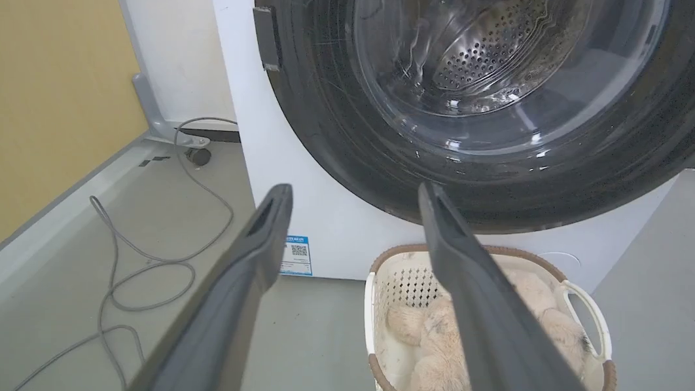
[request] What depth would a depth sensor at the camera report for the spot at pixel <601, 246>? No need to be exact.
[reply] around 501 millimetres
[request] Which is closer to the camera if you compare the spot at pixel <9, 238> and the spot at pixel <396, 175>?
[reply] the spot at pixel <396, 175>
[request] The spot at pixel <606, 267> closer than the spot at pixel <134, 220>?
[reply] yes
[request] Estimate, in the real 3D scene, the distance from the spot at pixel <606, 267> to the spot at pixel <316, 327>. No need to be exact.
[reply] around 523 millimetres
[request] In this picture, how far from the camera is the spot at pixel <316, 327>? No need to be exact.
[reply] around 590 millimetres
